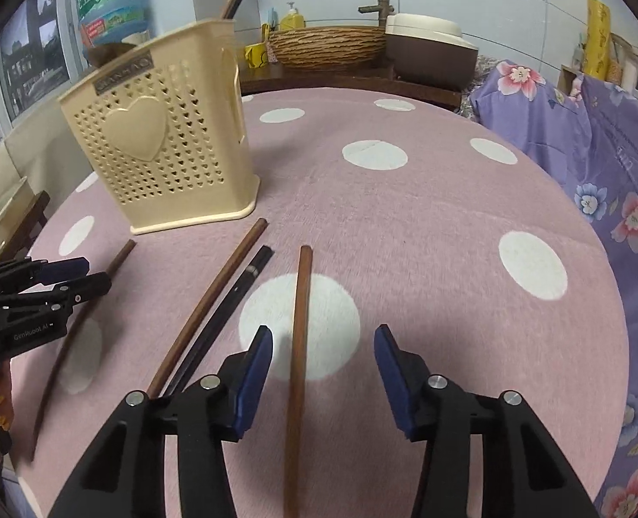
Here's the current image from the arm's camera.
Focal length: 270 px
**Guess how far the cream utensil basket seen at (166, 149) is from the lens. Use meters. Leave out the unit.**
0.155

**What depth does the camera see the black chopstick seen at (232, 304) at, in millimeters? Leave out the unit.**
153

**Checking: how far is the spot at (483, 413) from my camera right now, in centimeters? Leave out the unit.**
6.0

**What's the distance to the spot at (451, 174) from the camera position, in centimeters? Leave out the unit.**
23.4

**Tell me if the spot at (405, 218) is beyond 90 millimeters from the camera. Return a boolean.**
True

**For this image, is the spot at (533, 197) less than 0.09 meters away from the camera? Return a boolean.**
False

